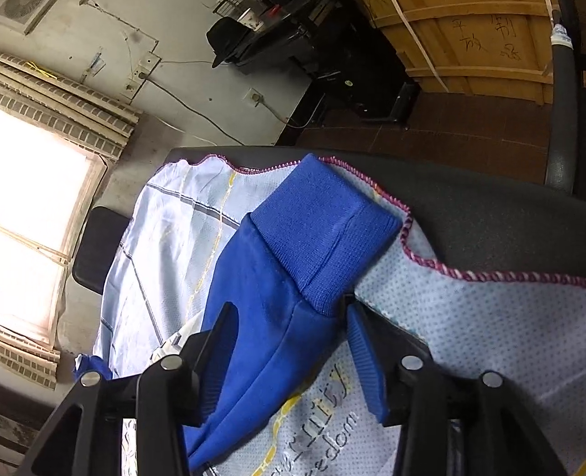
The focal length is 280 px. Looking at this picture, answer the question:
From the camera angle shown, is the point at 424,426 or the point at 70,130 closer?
the point at 424,426

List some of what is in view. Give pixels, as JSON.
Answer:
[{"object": "wooden crate", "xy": [468, 18]}]

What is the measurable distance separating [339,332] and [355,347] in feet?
0.080

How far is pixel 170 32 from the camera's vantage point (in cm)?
100.7

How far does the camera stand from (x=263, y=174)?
20.7 cm

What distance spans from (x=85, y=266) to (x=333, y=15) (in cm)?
150.7

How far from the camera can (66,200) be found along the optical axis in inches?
40.96

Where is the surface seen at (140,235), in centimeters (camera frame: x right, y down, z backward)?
(-31.1, -0.5, -51.6)

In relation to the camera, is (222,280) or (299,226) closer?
(299,226)

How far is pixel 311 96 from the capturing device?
1499mm

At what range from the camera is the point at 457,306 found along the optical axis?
0.081m

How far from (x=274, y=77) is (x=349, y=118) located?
49.2 centimetres

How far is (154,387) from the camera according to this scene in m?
0.063

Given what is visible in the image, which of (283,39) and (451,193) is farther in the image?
(283,39)

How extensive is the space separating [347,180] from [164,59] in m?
1.404

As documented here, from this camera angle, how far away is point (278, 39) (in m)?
0.831

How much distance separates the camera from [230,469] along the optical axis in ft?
0.433

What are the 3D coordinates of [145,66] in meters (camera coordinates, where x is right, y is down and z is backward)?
(-0.702, -0.822, -1.022)
